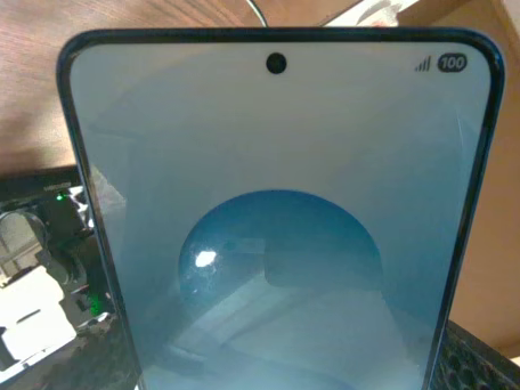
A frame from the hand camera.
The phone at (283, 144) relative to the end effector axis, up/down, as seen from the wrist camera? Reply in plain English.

About 5.3 cm up.

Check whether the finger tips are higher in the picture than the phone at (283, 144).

No.

